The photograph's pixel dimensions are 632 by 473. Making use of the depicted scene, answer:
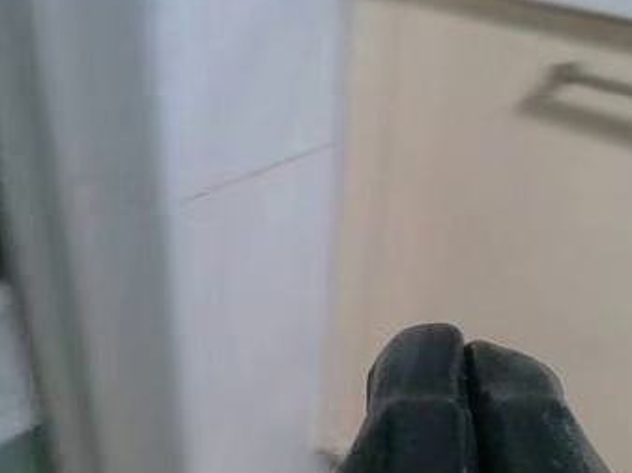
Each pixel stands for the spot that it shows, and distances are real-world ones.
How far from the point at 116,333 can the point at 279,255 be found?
0.190 meters

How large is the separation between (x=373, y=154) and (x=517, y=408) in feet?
2.503

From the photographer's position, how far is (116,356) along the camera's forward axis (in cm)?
83.3

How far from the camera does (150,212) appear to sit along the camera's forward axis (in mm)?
718

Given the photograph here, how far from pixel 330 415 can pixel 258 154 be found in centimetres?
39.5

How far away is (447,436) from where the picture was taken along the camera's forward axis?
0.228 ft

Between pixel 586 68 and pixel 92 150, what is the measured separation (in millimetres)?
451

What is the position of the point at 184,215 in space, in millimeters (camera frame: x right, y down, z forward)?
(-121, -18, 731)

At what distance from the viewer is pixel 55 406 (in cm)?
86.9

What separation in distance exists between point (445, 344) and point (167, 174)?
0.633 meters

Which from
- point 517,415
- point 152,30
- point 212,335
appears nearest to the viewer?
point 517,415

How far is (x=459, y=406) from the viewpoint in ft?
0.246

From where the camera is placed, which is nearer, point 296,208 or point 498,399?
point 498,399

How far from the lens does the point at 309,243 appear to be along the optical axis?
0.889m

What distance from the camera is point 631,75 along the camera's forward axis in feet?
2.061

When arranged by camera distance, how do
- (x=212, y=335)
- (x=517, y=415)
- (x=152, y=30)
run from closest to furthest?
(x=517, y=415)
(x=152, y=30)
(x=212, y=335)

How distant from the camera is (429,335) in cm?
9.1

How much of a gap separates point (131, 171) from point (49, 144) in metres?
0.098

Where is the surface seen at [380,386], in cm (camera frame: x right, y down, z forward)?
(0.7, 1.7, 8.3)

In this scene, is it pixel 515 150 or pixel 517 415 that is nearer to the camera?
pixel 517 415

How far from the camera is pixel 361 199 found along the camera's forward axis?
85.4cm

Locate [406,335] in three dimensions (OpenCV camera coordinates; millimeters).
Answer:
(11, 12, 94)

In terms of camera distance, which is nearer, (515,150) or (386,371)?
(386,371)
